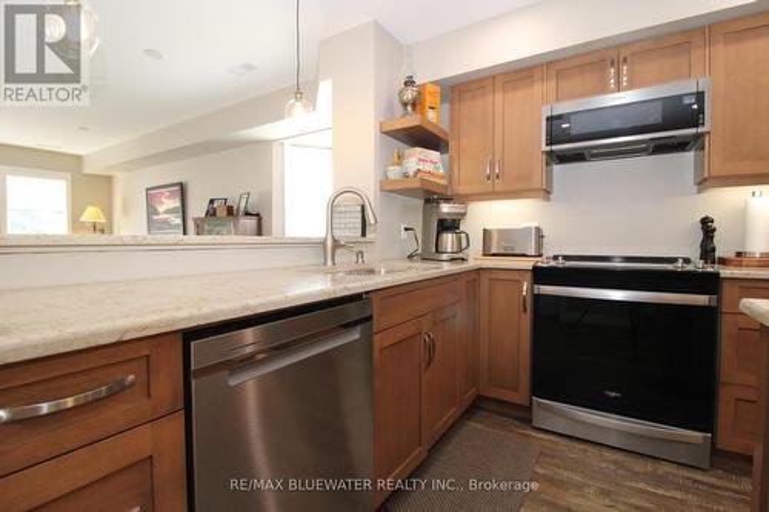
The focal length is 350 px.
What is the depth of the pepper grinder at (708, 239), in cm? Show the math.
Edges: (707, 215), (707, 264)
Actual size ~ 26.8 cm
Apparent size = 264 - 215 = 49 px
Depth = focal length * actual size / apparent size = 350 * 26.8 / 49 = 191.4 cm
